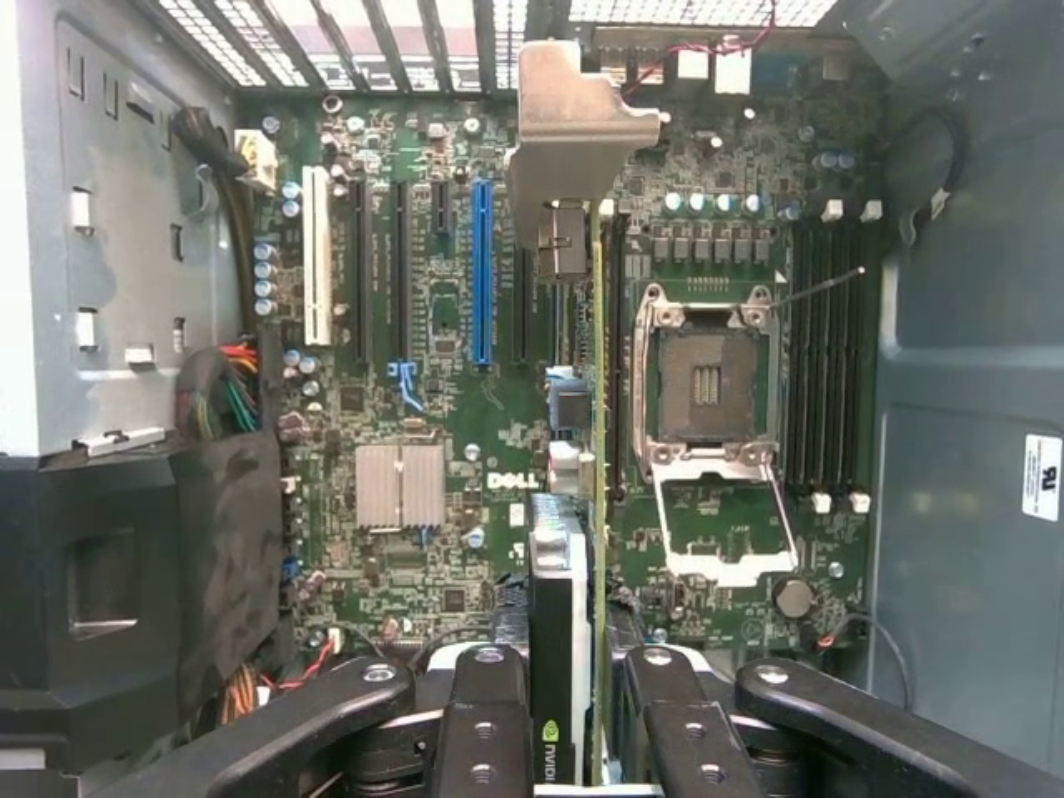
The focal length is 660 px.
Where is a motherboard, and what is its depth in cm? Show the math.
Position in the image: (444, 369)
Edges: (283, 392), (874, 353)
Span in pixels = √((874 - 283)² + (392 - 353)²) = 592 px
Physical span ≈ 30.7 cm
Distance = focal length · physical span / span in pixels = 660 · 30.7 / 592 = 34.2 cm
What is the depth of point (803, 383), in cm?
34.1
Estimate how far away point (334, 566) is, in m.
0.34
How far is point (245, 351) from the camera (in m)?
0.30
